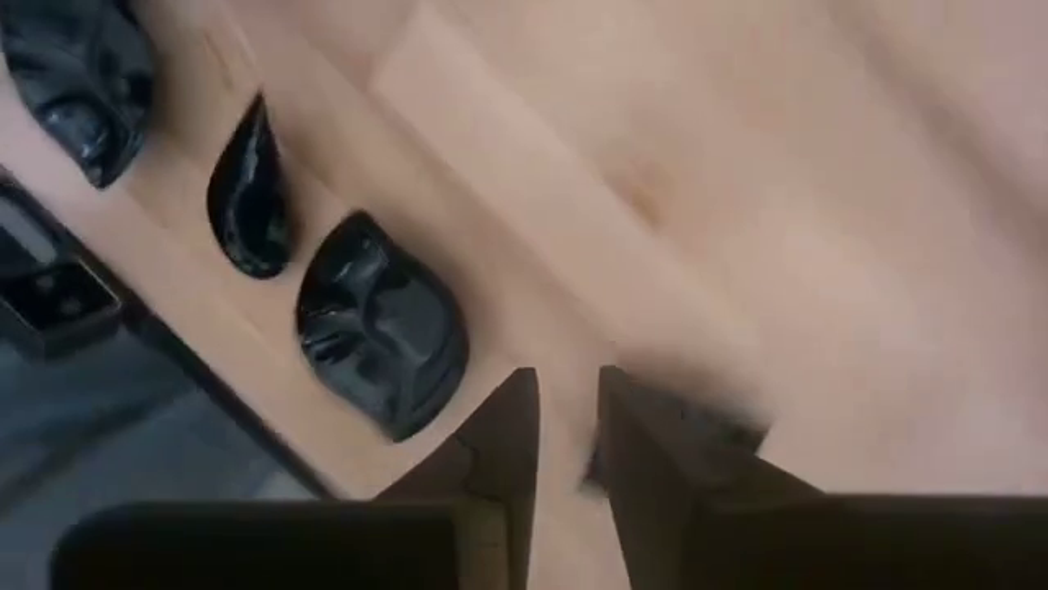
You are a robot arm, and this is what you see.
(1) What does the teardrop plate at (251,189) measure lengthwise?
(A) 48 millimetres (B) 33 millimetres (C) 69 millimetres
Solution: C
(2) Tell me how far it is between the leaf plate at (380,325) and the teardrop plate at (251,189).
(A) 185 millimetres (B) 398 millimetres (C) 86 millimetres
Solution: C
